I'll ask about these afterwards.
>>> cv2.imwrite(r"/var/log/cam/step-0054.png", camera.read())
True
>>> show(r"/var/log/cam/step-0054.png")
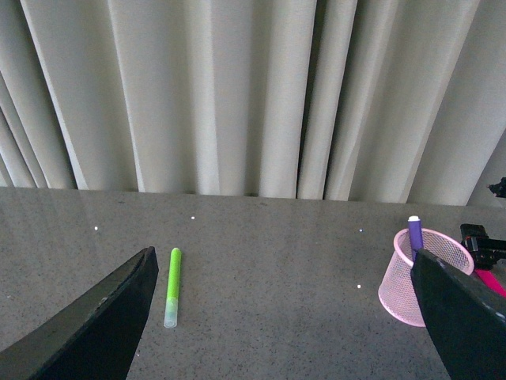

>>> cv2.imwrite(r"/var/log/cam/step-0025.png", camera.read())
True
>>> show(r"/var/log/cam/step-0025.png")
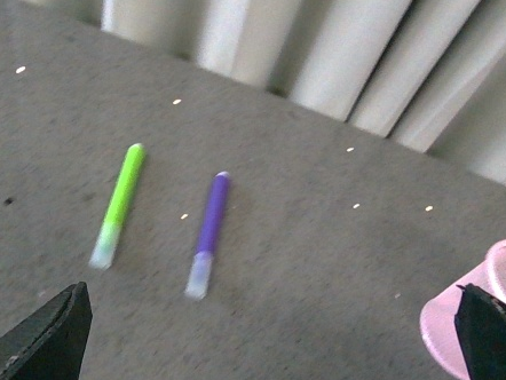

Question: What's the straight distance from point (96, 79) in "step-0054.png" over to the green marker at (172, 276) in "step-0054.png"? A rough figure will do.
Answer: ~381 millimeters

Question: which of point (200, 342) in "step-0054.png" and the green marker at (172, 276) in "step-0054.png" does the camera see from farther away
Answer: the green marker at (172, 276) in "step-0054.png"

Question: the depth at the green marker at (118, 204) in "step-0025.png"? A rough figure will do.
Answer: ~382 millimeters

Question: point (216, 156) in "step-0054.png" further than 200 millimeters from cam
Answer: yes

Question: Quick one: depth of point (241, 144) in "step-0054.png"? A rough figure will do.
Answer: ~621 millimeters

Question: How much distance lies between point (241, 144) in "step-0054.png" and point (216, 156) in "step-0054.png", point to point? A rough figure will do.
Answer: ~56 millimeters

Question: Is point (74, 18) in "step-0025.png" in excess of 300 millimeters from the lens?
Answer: yes

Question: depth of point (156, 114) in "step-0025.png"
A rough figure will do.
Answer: ~491 millimeters

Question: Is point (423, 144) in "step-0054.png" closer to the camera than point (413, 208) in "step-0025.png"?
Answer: no

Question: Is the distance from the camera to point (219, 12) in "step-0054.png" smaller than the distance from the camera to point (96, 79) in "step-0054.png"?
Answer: yes

